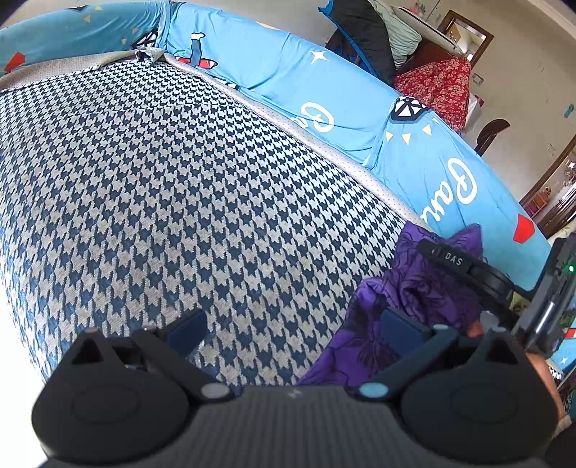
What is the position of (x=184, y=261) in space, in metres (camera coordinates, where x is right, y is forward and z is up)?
(-0.110, 0.252, -0.013)

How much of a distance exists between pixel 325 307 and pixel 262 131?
0.330 m

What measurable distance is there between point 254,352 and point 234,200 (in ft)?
0.622

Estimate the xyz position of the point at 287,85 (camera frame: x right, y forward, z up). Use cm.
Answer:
(-1.5, 47.9, 33.6)

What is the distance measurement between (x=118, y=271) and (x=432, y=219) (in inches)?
19.69

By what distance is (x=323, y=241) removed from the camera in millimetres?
344

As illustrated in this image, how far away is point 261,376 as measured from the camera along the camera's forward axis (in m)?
0.214

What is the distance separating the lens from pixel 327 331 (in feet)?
0.888

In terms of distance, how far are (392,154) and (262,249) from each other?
312 mm

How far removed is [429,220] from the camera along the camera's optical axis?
1.524ft

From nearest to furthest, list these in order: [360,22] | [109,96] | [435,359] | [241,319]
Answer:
[435,359] → [241,319] → [109,96] → [360,22]

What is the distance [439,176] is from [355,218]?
19.9 centimetres

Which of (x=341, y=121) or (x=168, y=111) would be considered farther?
(x=341, y=121)

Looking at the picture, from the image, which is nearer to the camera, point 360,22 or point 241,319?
point 241,319

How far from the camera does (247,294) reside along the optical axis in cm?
26.2

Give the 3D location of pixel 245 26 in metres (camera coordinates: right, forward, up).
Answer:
(-0.113, 0.457, 0.517)

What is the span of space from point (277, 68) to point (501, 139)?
374.5cm

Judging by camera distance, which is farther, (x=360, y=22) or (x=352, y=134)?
(x=360, y=22)

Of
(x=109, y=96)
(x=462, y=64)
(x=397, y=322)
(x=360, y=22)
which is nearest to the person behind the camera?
(x=397, y=322)

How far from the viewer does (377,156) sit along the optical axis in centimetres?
45.9

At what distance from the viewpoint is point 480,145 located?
1.547 m

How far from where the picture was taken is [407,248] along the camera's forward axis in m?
0.364

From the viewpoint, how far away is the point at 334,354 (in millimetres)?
243
